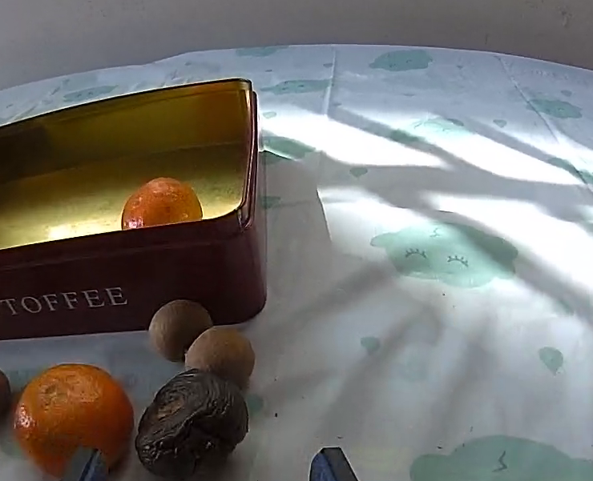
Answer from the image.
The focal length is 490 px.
camera to point <324, 475> distance pls
Options: 101 mm | 379 mm | 196 mm
Answer:
101 mm
camera to point <26, 163> distance pls
Options: 154 mm | 335 mm | 71 mm
Answer:
335 mm
camera to point <148, 160> distance pls
Options: 175 mm | 337 mm | 48 mm | 91 mm
Answer:
337 mm
